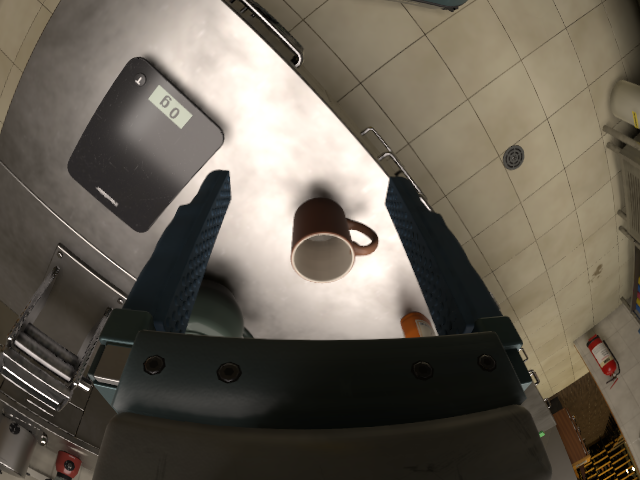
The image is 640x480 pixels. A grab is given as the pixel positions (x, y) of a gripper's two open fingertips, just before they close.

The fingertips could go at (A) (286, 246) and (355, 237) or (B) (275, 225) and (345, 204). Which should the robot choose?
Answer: A

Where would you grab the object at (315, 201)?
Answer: [[286, 247], [355, 241]]

